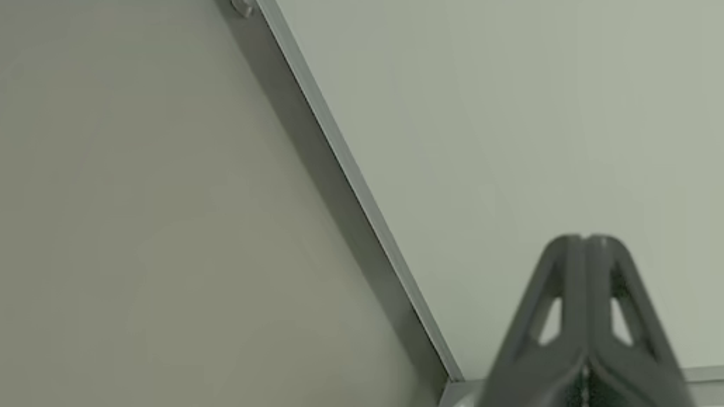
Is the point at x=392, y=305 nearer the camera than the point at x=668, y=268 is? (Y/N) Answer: N
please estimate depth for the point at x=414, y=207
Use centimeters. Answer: 83 cm
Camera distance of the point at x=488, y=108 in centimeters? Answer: 73 cm
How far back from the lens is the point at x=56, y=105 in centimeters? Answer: 65 cm
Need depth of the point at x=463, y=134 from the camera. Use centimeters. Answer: 76 cm
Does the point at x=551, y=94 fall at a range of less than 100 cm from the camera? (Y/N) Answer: Y
